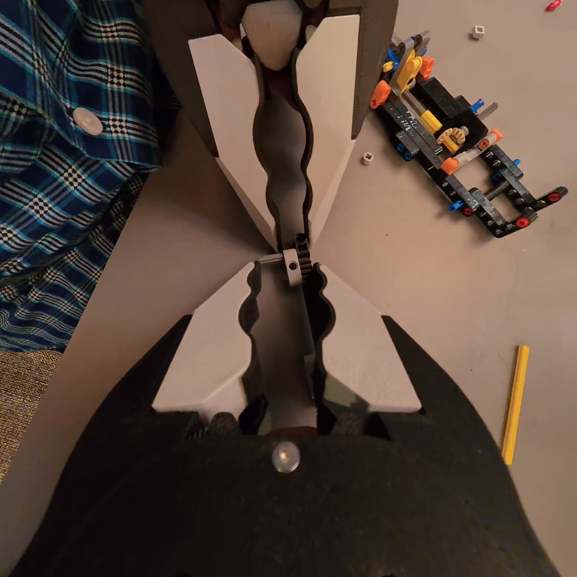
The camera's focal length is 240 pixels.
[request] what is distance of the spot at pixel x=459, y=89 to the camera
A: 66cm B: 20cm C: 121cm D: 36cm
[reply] B
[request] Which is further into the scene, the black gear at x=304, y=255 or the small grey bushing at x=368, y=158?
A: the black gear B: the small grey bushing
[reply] B
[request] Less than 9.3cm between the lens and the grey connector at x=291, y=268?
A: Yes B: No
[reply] B
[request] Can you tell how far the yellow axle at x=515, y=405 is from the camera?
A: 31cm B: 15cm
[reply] B
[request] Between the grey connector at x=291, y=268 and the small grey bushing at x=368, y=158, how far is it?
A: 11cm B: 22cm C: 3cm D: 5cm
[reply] A
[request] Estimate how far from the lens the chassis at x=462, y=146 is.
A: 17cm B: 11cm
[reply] A
